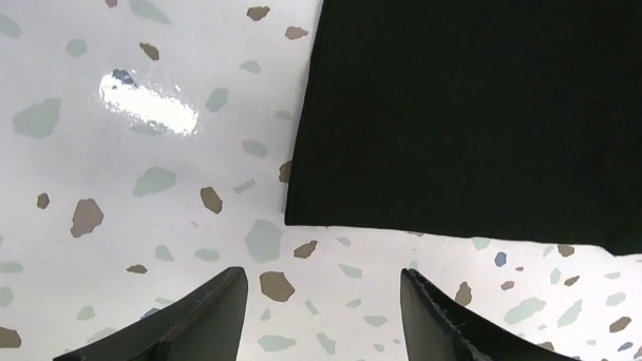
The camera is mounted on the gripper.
left or right of the jaws: the black cloth at (491, 89) right
How far is it, along the gripper's heading, from the fingertips to the black cloth at (491, 89)? approximately 0.087 m
